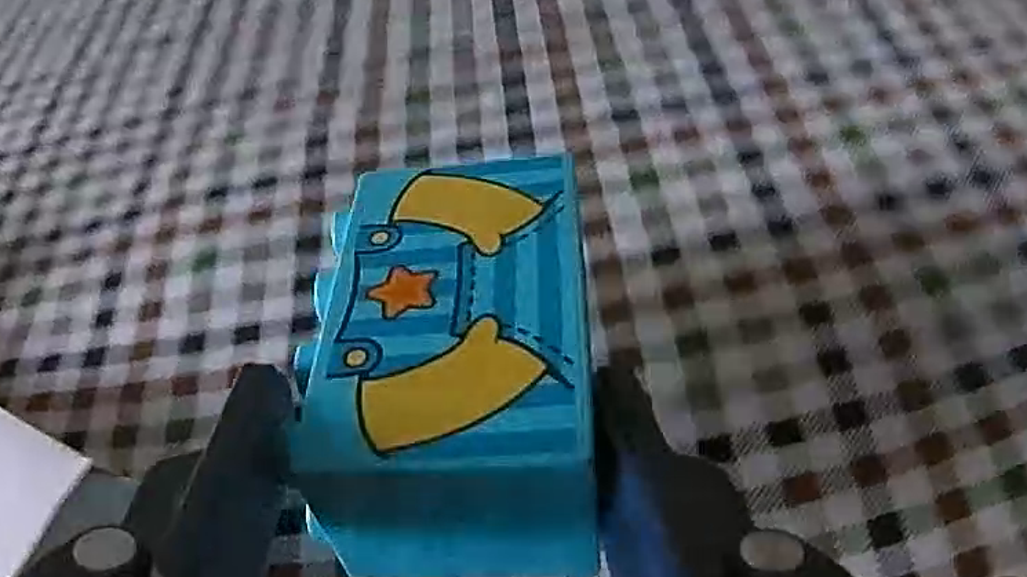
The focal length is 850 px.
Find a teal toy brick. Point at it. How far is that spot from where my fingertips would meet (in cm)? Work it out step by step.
Where the fingertips would meet: pixel (438, 397), depth ≈ 12.9 cm
Teal toy brick: pixel (439, 448), depth ≈ 9.7 cm
Forward = object depth − fingertip depth = 9.7 − 12.9 = -3.2 cm
Right of the fingertips ≈ 0.0 cm
Down from the fingertips ≈ -0.3 cm
Total distance = √(forward² + right² + down²) = √((-3.2)² + 0.0² + (-0.3)²) = 3.2 cm
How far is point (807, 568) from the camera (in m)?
0.070
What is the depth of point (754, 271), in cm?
16.5
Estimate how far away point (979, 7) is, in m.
0.210
